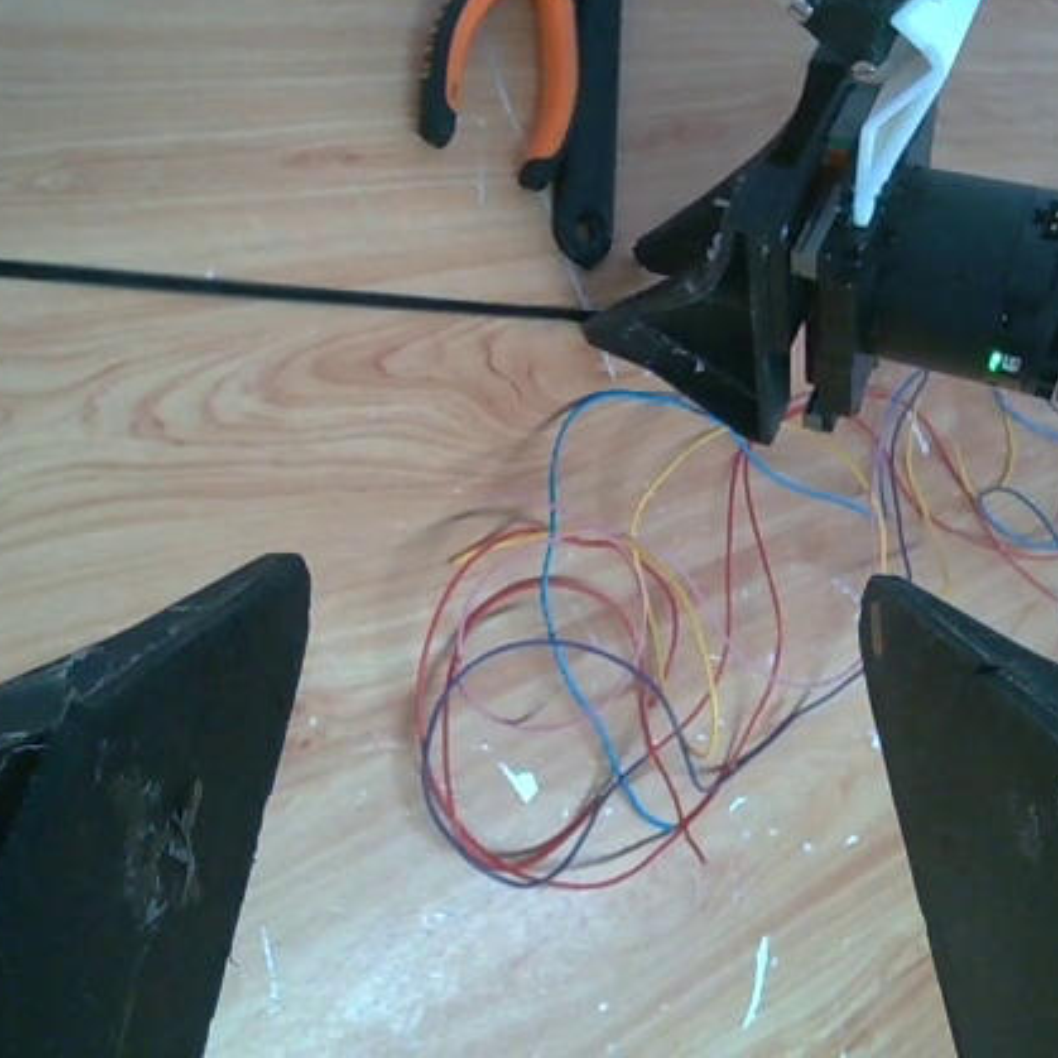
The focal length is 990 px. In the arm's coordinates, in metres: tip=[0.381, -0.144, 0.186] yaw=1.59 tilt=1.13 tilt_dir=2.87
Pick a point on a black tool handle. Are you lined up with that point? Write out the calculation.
Black tool handle: pixel (587, 180)
Spot straight below the gripper: (283, 599)
Gap right in the image ≈ 0.096 m
Gap up in the image ≈ 0.156 m
Image right, in the arm's axes = (cos(yaw), sin(yaw)) = (cos(1.59), sin(1.59)) = (-0.019, 1.000)
Image up, in the arm's axes = (-sin(yaw), cos(yaw)) = (-1.000, -0.019)
Move = gap right × image right + gap up × image up = 0.096 × (-0.019, 1.000) + 0.156 × (-1.000, -0.019) = (-0.158, 0.093) m
Target = tip + move = (0.381, -0.144) + (-0.158, 0.093) = (0.223, -0.051) m
Length of the move = √((-0.158)² + 0.093²) = 0.183 m
Lined up (within 0.02 m)? 0.183 ≥ 0.02, so no
